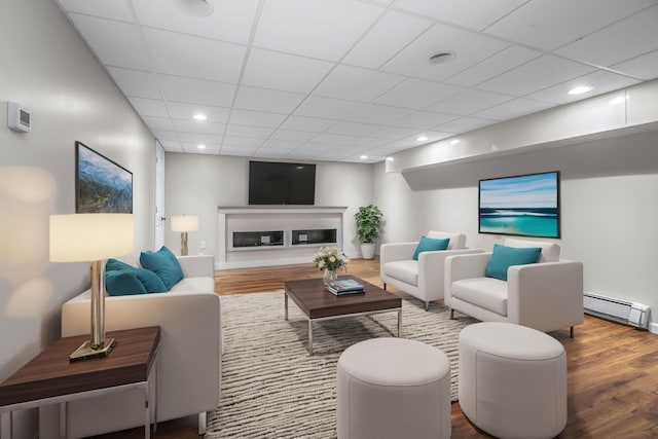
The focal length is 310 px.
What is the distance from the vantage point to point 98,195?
2.41 metres

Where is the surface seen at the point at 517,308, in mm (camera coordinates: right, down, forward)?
(1601, 759, 2623)

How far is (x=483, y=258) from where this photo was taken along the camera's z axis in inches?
140

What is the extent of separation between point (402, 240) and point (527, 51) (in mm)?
4863

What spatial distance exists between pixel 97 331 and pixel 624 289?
4616mm

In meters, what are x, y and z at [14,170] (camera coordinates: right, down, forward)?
(-1.44, -0.23, 1.42)

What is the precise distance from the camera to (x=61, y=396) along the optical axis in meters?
1.21

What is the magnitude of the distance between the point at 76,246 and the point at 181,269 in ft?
7.25

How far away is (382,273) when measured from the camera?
4508 mm

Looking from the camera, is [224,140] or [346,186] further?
[346,186]

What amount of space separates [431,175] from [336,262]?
367 centimetres

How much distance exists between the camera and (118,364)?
4.28 ft

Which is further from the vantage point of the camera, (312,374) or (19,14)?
(312,374)

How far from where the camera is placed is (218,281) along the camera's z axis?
541 cm

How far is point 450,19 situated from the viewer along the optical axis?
6.28 feet

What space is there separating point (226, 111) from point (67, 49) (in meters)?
1.82

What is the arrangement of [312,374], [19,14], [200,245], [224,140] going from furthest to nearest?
[200,245], [224,140], [312,374], [19,14]

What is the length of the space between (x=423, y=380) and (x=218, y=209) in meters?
5.91

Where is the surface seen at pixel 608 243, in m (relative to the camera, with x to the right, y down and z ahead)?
(3.08, 0.26, 3.41)

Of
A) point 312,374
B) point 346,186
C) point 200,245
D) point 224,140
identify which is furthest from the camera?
point 346,186

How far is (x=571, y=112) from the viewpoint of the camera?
3.33 metres

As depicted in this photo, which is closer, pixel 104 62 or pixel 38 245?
pixel 38 245

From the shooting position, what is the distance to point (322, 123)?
4219mm
